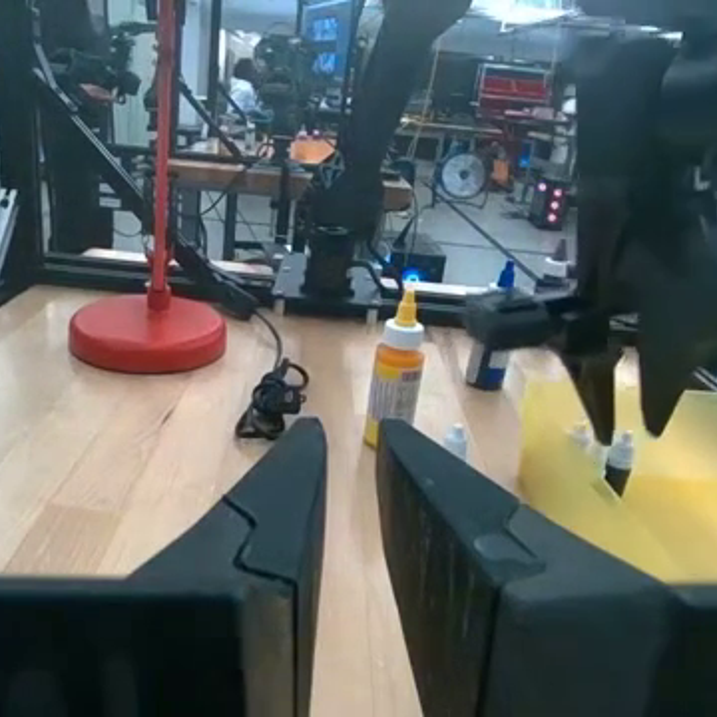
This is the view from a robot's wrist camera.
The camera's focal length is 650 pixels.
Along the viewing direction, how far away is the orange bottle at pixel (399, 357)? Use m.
roughly 0.450 m
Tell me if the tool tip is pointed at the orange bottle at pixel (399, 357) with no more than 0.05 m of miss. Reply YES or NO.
NO
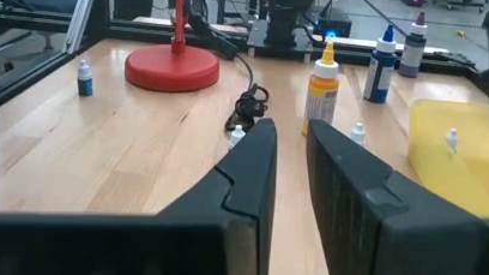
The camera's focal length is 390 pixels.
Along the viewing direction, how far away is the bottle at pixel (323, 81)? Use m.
roughly 0.450 m
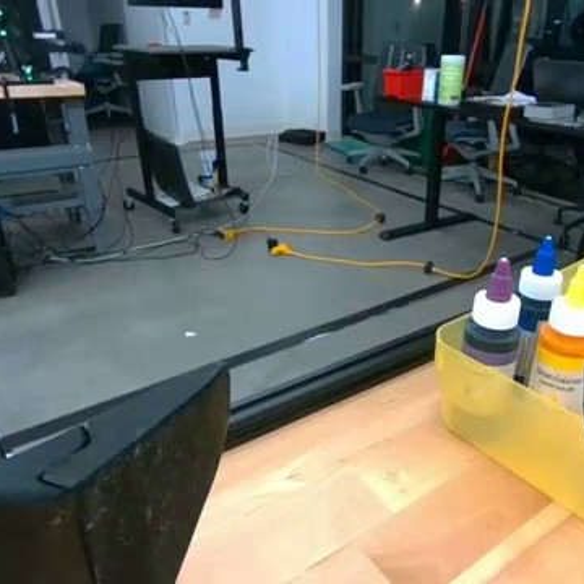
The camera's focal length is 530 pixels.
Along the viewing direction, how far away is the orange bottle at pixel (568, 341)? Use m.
roughly 0.302 m
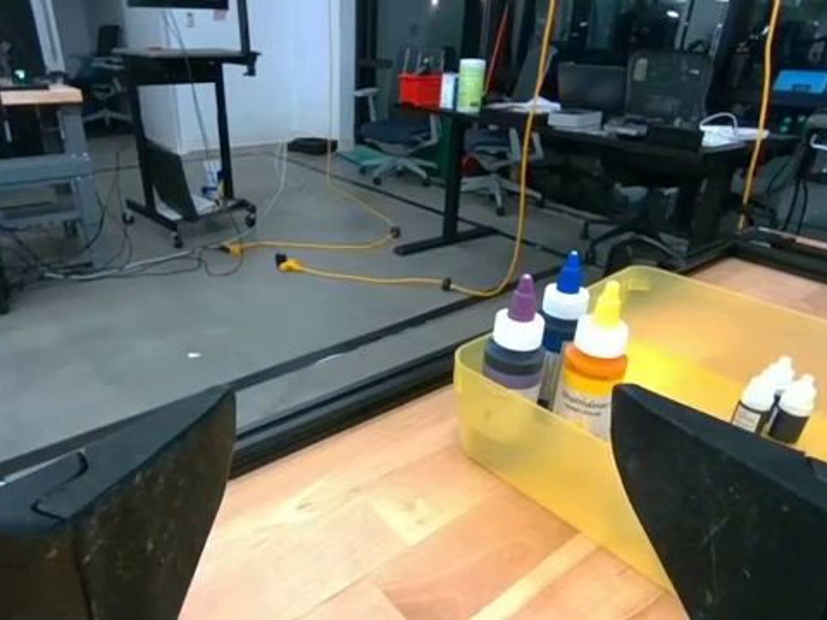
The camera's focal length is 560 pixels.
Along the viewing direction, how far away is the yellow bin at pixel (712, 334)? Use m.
roughly 0.451 m
